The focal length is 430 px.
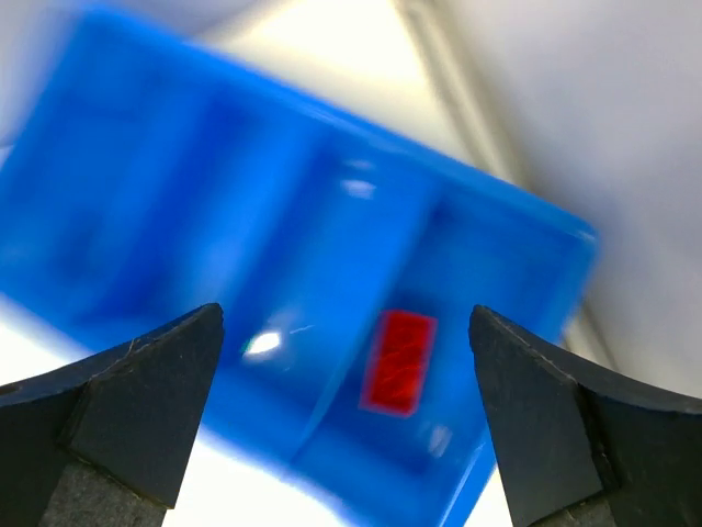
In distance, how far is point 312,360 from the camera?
12.11 inches

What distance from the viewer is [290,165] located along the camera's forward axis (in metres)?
0.320

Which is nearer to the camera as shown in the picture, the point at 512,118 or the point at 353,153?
the point at 353,153

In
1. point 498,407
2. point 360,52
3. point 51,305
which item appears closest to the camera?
point 498,407

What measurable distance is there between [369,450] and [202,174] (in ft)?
0.765

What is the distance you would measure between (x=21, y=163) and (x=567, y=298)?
33.8 cm

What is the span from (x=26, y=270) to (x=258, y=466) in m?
0.225

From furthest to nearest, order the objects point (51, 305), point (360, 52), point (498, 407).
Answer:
point (360, 52), point (51, 305), point (498, 407)

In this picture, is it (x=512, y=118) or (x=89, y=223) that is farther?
(x=89, y=223)

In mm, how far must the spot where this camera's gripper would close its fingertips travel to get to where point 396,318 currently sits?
138

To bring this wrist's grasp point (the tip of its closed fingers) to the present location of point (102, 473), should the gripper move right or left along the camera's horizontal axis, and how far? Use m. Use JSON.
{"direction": "left", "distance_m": 0.044}

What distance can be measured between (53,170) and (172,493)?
27.8 centimetres

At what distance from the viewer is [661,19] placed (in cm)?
14.9

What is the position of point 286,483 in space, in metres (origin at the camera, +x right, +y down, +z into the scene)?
(-0.039, 0.119, 0.230)

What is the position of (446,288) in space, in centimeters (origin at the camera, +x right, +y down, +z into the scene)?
(6.1, 1.9, 30.0)

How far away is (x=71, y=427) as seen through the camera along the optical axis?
0.240 ft

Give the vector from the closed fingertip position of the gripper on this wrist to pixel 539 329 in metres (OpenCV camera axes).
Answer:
(0.096, 0.016, 0.069)

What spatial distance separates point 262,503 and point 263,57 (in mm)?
335

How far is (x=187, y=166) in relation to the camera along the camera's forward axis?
30.0 centimetres

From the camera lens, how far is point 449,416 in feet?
0.960

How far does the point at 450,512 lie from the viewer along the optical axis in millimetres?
214

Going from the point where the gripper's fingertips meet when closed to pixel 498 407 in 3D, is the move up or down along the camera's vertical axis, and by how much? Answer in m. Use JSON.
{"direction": "down", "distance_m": 0.022}

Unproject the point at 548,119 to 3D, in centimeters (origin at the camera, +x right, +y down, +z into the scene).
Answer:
(11.2, -8.4, 25.4)

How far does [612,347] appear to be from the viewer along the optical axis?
0.970 ft

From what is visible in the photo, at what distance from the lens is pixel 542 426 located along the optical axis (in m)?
0.090

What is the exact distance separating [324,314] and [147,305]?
136 mm

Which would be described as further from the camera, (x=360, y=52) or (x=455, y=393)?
(x=360, y=52)
